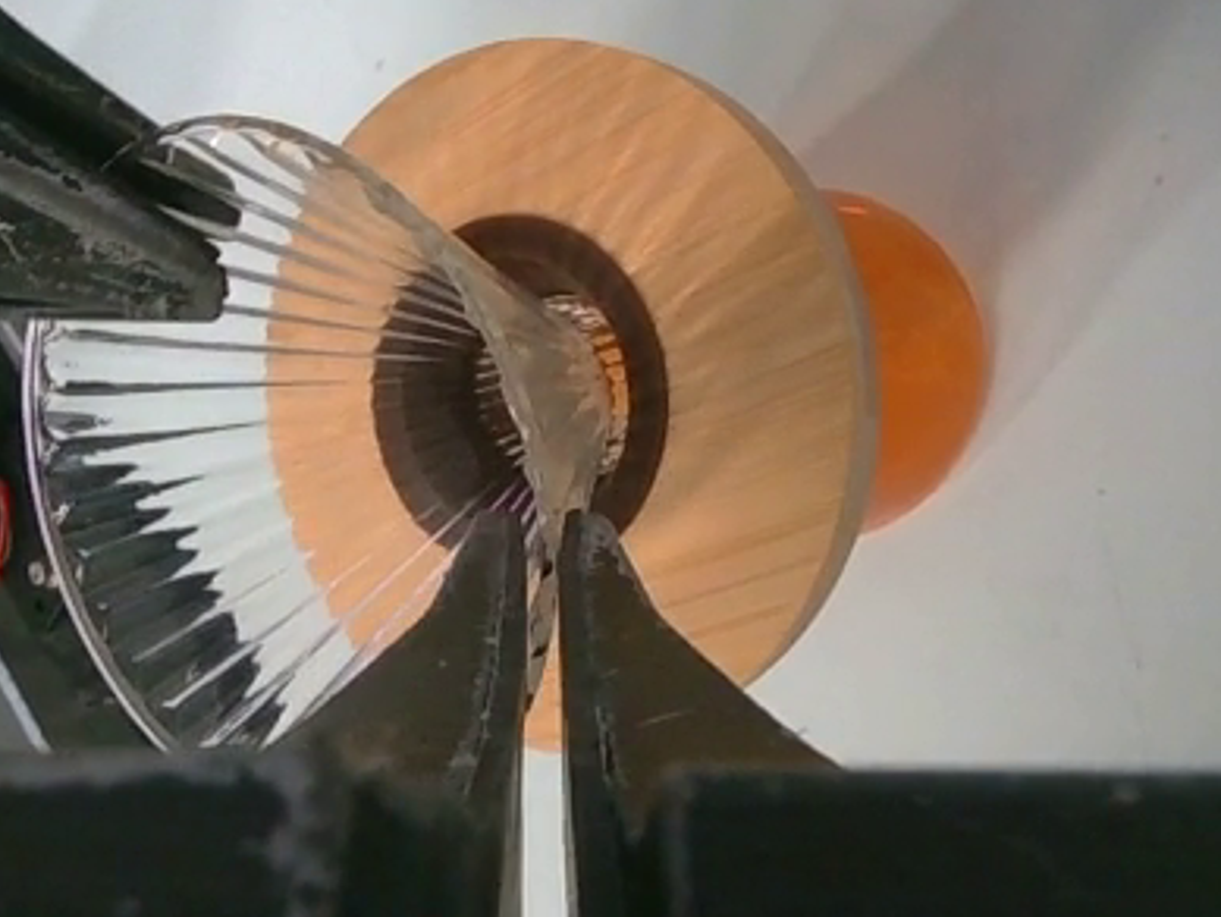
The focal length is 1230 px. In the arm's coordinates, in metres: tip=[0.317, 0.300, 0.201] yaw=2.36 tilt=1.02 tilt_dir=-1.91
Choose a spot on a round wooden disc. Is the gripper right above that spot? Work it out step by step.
Round wooden disc: pixel (594, 139)
Where the gripper would land: (724, 507)
Error right in the image ≈ -0.021 m
Error up in the image ≈ 0.058 m
Image right, in the arm's axes = (cos(yaw), sin(yaw)) = (cos(2.36), sin(2.36)) = (-0.710, 0.704)
Image up, in the arm's axes = (-sin(yaw), cos(yaw)) = (-0.704, -0.710)
Move = error right * image right + error up * image up = -0.021 * (-0.710, 0.704) + 0.058 * (-0.704, -0.710) = (-0.026, -0.056) m
Goal = tip + move = (0.317, 0.300) + (-0.026, -0.056) = (0.291, 0.244) m
Distance to move = sqrt((-0.026)^2 + (-0.056)^2) = 0.062 m
Lined up (within 0.02 m)? 0.062 >= 0.02, so no
